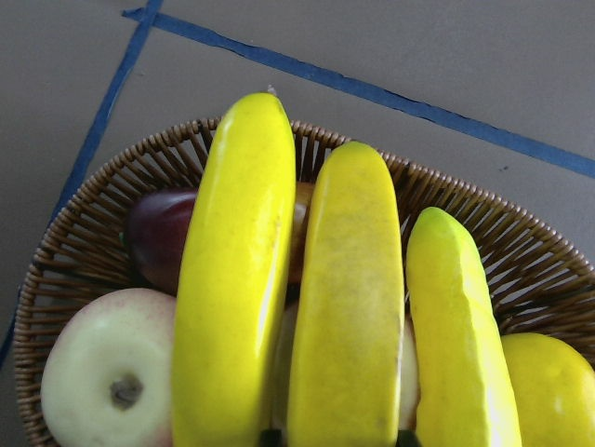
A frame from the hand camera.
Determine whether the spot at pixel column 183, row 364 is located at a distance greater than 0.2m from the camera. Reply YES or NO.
NO

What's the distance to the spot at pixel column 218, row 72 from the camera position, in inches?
It's about 10.7in away.

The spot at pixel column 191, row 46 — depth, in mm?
Estimated at 274mm.

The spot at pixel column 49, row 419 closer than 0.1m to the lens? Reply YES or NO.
NO

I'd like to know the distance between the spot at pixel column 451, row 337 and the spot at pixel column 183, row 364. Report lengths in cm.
roughly 10.3cm

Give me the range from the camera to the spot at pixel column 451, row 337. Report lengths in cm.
It's 17.0cm away.

